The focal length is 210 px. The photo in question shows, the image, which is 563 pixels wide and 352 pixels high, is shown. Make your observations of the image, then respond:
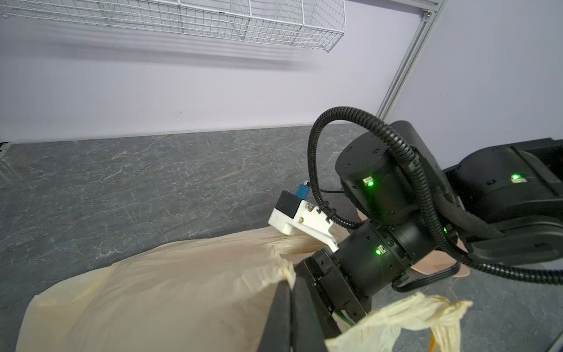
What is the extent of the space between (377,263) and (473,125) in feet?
2.259

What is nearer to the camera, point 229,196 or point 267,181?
point 229,196

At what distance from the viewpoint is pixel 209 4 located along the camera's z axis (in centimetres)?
47.8

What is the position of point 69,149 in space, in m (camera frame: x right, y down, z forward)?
(-0.492, -0.058, 0.496)

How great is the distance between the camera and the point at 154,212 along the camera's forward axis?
421mm

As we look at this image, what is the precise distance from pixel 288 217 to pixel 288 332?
0.190 metres

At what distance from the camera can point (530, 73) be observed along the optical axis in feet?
1.656

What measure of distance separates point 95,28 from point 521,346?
98.5 cm

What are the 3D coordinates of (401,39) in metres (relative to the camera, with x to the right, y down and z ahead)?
(0.419, -0.447, 0.716)

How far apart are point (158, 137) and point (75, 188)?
20.5cm

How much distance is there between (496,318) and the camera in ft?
1.257

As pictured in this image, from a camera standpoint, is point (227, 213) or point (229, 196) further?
point (229, 196)

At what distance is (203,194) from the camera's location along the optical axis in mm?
470

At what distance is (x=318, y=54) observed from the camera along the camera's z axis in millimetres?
647

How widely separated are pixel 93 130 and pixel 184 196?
1.036 ft

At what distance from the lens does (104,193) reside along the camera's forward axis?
1.414ft

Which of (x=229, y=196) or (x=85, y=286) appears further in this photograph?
(x=229, y=196)

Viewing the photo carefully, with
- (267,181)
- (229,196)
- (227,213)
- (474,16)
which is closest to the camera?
(227,213)

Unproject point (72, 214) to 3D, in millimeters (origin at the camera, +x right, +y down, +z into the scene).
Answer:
(-383, 65, 393)

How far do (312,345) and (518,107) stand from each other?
80.5 cm

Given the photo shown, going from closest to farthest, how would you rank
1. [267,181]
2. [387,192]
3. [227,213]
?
[387,192] < [227,213] < [267,181]

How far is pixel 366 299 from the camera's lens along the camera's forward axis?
8.00 inches

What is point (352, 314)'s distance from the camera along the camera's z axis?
177 mm
